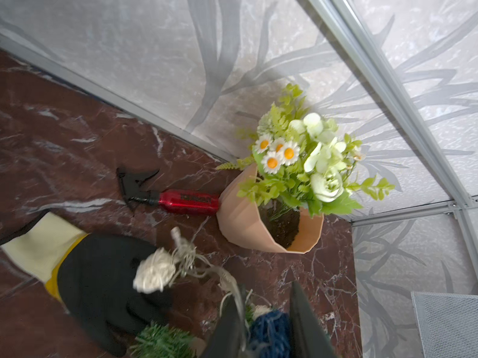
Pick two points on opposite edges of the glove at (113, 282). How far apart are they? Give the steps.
Actual size ≈ 22.5 cm
Opposite edges: (42, 213), (153, 321)
Size in pixels = √((153 - 42)² + (321 - 213)²) = 155 px
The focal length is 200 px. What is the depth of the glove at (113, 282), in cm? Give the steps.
Depth = focal length · actual size / size in pixels = 200 · 22.5 / 155 = 29.0 cm
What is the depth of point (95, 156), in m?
0.364
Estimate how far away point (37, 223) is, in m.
0.287
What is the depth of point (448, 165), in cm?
48.6
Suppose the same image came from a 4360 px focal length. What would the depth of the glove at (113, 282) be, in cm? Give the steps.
Depth = focal length · actual size / size in pixels = 4360 · 22.5 / 155 = 632.9 cm
